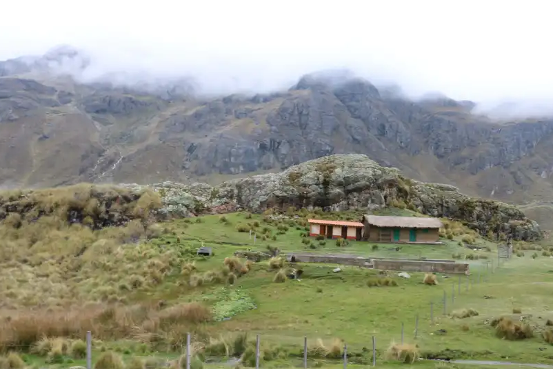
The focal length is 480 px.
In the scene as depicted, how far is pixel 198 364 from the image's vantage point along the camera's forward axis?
14098mm

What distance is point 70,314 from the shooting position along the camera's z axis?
65.7 feet

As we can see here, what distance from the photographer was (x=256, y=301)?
28101mm

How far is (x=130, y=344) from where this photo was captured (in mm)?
18054

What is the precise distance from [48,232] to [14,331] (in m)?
29.7

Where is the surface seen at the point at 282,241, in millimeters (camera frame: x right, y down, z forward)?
(534, 5215, 44075)

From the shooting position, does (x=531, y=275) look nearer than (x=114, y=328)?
No

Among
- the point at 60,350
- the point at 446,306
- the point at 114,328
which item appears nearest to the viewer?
the point at 60,350

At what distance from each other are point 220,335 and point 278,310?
7.10m

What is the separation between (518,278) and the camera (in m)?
32.6

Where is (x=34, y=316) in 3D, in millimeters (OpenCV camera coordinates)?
(-9876, 5370, 19215)

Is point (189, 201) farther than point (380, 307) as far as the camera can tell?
Yes

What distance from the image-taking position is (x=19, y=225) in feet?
150

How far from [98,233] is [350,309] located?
92.0ft

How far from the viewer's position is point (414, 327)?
21.5 m

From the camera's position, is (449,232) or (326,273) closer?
(326,273)

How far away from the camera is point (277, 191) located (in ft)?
196

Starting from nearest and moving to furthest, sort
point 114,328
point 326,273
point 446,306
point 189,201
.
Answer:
point 114,328 < point 446,306 < point 326,273 < point 189,201

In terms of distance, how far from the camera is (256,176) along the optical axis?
64.9m

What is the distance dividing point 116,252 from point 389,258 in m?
21.6

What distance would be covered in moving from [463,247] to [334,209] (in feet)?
57.3

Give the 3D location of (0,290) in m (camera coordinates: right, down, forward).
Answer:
(-17.57, 6.76, 29.96)

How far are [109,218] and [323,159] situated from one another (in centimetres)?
3347
